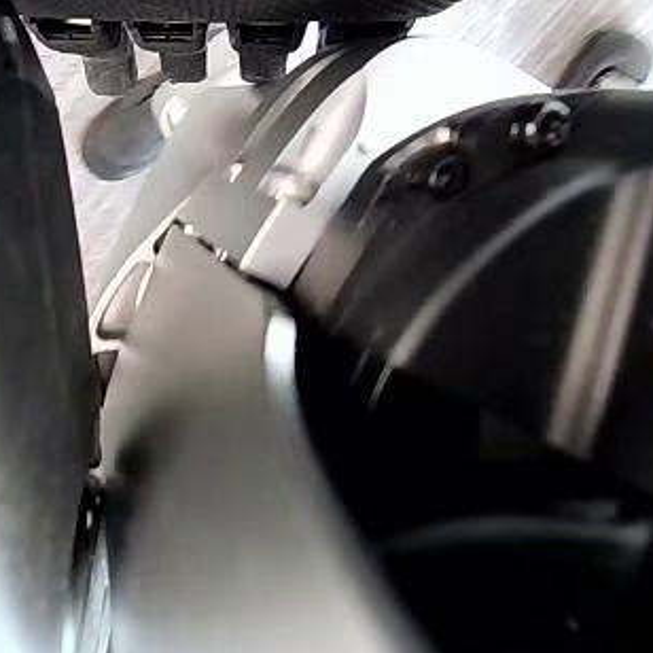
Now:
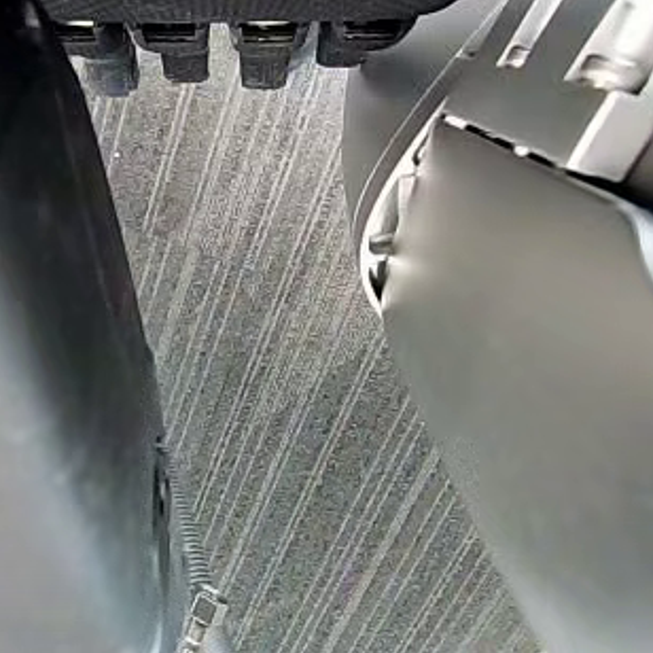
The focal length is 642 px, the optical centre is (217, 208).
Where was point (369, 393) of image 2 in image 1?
hidden
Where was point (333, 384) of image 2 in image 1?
hidden
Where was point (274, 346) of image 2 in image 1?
out of view
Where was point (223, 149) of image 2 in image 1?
out of view
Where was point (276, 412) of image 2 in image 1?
out of view
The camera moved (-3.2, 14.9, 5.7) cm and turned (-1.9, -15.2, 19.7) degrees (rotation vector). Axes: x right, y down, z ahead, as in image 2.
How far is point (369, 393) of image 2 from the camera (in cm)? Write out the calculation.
Match in image 1: hidden, so can't triangulate
Depth by eye ≈ 77.0 cm
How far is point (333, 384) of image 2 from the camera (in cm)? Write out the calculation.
Match in image 1: hidden, so can't triangulate
Depth by eye ≈ 77.2 cm
